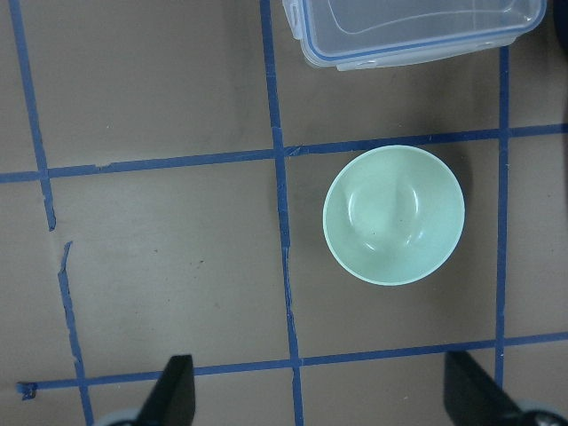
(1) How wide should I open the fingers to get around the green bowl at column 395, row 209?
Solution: 13.3 cm
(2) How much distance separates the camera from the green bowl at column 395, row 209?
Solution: 43.9 cm
